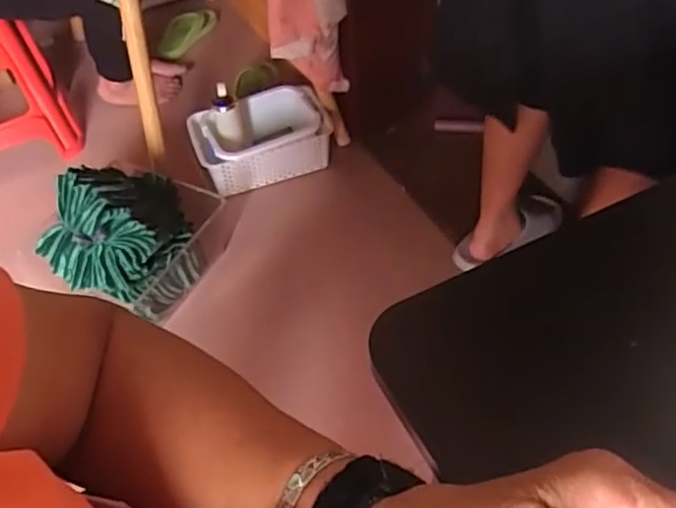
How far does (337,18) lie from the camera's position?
4.161 ft

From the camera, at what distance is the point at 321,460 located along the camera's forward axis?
0.834 feet

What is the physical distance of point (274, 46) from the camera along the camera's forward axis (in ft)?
4.68

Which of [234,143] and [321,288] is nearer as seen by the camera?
[321,288]

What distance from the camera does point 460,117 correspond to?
161.9cm

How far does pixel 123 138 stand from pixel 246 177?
46.9 centimetres

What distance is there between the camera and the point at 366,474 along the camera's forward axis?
24.1 centimetres

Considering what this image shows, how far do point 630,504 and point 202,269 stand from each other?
122.2cm

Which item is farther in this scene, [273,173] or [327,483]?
[273,173]

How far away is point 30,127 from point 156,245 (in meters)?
0.62

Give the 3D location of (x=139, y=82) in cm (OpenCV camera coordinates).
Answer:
(-41.5, -35.7, 133.6)

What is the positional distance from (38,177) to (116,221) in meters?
0.67

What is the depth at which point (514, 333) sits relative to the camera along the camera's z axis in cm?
41.7

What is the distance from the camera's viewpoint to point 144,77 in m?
1.35

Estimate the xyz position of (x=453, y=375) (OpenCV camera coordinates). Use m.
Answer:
(0.078, 0.082, 0.434)

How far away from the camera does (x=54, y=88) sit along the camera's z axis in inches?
59.50

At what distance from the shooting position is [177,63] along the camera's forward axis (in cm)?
186.7

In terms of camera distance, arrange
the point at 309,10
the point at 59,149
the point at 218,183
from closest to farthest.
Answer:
1. the point at 309,10
2. the point at 218,183
3. the point at 59,149

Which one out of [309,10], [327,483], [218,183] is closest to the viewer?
[327,483]

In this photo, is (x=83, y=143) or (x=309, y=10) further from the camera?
(x=83, y=143)

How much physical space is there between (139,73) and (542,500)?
133.3cm

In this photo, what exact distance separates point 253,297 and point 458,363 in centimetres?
95.2

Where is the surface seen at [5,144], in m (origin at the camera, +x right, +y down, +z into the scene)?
(-0.807, -0.265, 1.551)
